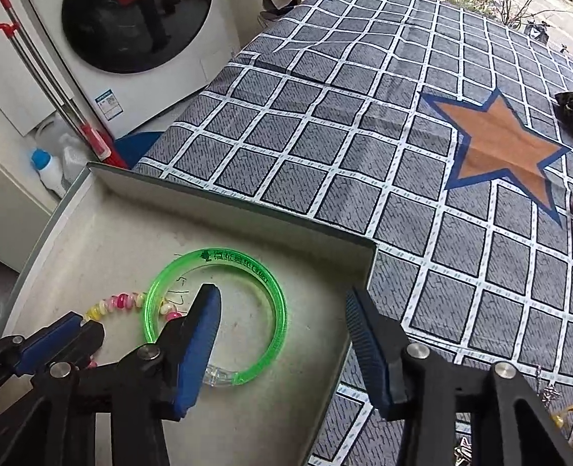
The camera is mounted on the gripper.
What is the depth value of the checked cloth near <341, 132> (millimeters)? It's 229 millimeters away.
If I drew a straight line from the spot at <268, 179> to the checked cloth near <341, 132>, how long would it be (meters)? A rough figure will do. Close to 0.07 meters.
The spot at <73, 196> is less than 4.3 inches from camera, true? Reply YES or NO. NO
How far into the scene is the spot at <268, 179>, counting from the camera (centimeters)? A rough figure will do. Estimated at 22 centimeters.
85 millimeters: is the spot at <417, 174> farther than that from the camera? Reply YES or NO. YES
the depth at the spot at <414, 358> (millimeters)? Approximately 73 millimeters.
